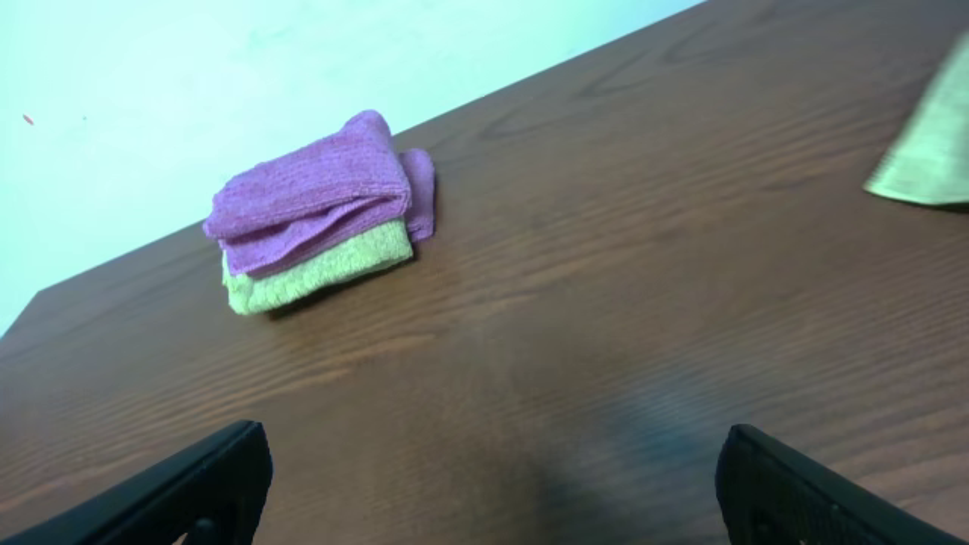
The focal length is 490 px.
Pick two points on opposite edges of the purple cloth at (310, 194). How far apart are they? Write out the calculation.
Real span: about 19.1 cm
Endpoints: (207, 218), (431, 166)
Apparent span = sqrt((431 - 207)^2 + (218 - 166)^2) = 230 px
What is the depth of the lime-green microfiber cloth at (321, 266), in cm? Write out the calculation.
Real span: about 14.1 cm
Endpoints: (227, 287), (410, 247)
Apparent span = sqrt((410 - 227)^2 + (287 - 247)^2) = 187 px
Depth = focal length * real span / apparent span = 490 * 14.1 / 187 = 36.9 cm
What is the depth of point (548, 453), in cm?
24.5
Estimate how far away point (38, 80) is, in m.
0.503
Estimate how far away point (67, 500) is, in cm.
33.7
